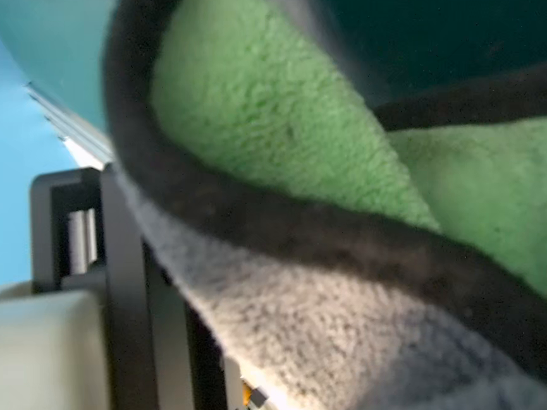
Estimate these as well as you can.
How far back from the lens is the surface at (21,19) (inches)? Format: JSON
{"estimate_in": 17.2}
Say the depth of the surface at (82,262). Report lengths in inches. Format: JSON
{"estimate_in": 4.4}
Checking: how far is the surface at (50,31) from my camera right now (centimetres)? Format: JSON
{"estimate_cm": 38.6}
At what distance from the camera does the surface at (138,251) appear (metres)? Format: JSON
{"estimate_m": 0.102}
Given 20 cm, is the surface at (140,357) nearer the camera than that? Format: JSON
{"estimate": true}
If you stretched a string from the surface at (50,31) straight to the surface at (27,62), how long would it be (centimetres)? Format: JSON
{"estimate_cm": 16.5}
